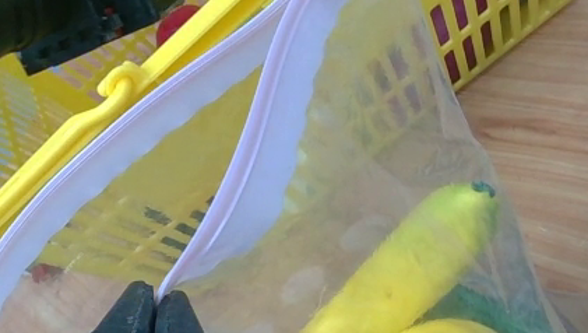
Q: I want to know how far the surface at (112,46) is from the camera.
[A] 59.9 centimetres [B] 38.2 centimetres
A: A
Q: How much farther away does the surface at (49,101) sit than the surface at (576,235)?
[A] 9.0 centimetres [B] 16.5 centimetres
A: B
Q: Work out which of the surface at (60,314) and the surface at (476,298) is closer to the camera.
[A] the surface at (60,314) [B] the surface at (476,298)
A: B
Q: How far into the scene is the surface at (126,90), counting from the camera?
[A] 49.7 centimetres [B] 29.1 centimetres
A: B
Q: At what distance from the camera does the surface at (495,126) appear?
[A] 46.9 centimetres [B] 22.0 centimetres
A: A
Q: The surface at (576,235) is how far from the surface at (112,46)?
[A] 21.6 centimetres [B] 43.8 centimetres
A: B
